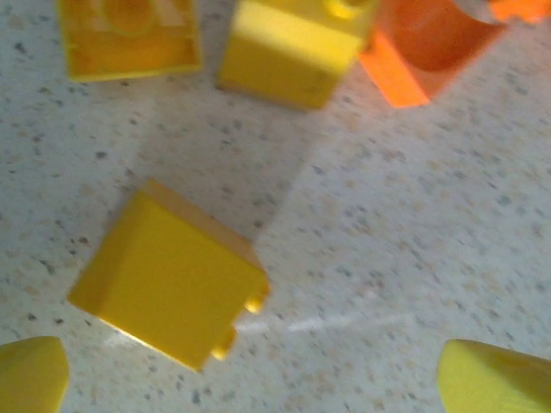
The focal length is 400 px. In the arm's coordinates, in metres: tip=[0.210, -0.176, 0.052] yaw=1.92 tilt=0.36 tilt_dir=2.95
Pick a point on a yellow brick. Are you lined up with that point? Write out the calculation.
Yellow brick: pixel (169, 280)
Where the gripper would land: (241, 334)
Error right in the picture ≈ -0.018 m
Error up in the picture ≈ 0.018 m
Picture right, in the arm's axes = (cos(yaw), sin(yaw)) = (cos(1.92), sin(1.92)) = (-0.342, 0.940)
Picture up, in the arm's axes = (-sin(yaw), cos(yaw)) = (-0.940, -0.342)
Move = error right · picture right + error up · picture up = -0.018 · (-0.342, 0.940) + 0.018 · (-0.940, -0.342) = (-0.011, -0.023) m
Goal = tip + move = (0.210, -0.176) + (-0.011, -0.023) = (0.199, -0.199) m
Distance to move = √((-0.011)² + (-0.023)²) = 0.025 m
Lined up (within 0.02 m)? 0.025 ≥ 0.02, so no
